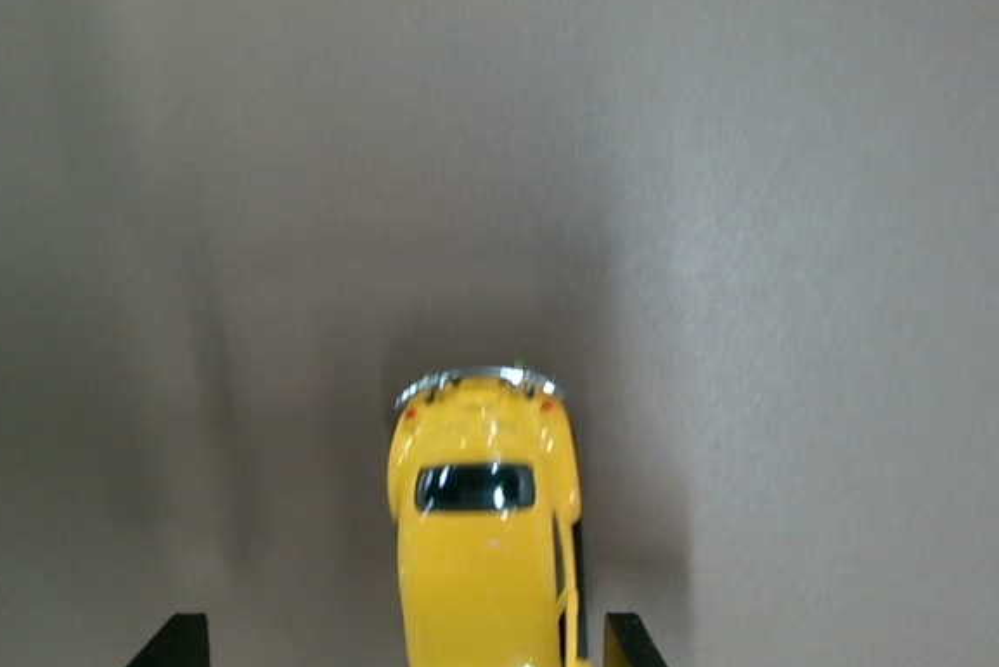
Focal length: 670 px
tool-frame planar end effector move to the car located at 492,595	0.019 m to the right, 0.020 m up
